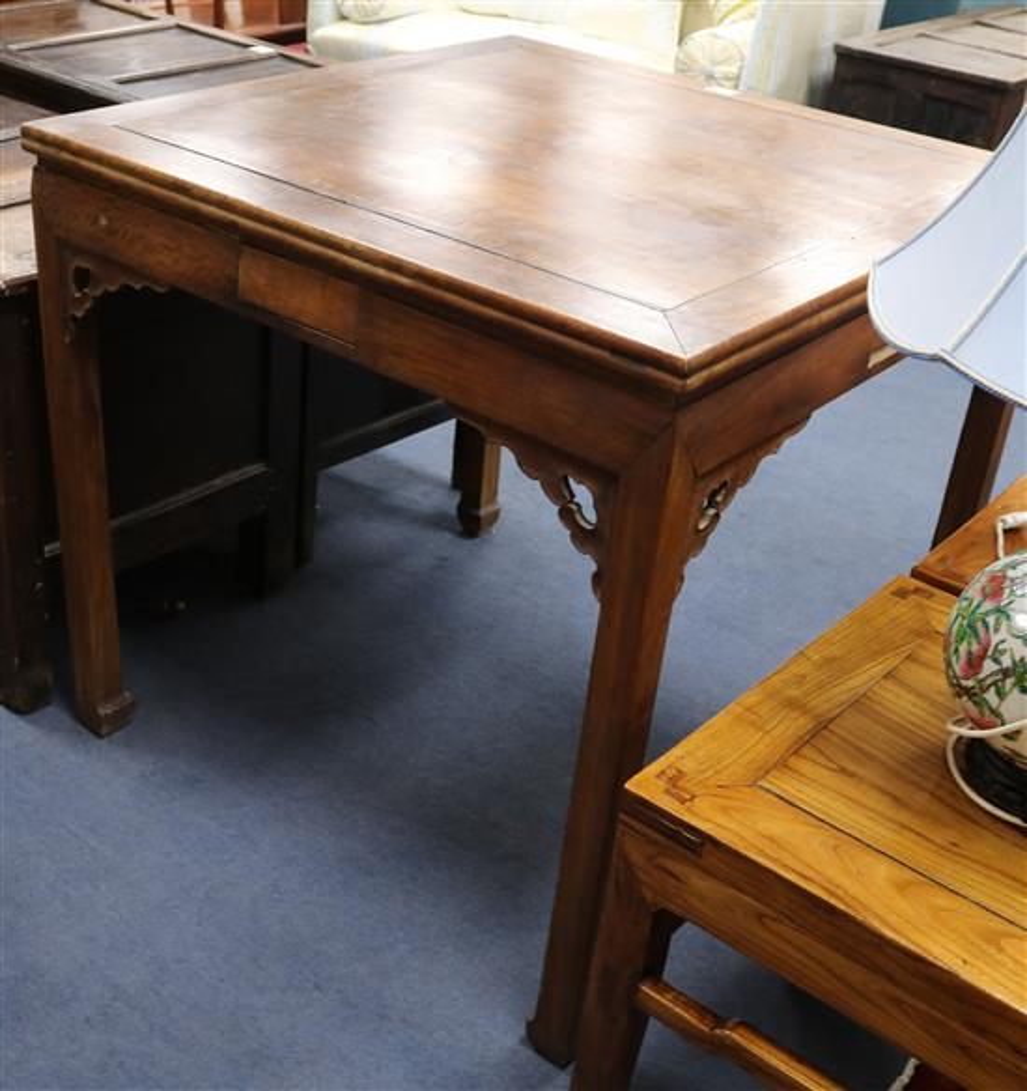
Between the table apron at pixel (x=359, y=324) and the wooden panel at pixel (x=131, y=53), the object deeper in the scene is the wooden panel.
The straight-line distance between the wooden panel at pixel (x=131, y=53) and the wooden table leg at pixel (x=613, y=710) is 1.9 m.
The wooden table leg at pixel (x=613, y=710) lies at roughly 2.4 m from the camera.
The z-distance from the camera to the table top at pixel (x=549, y=189) is 2.6 m.
Physically, the table top at pixel (x=549, y=189) is about 1.1 m in length.
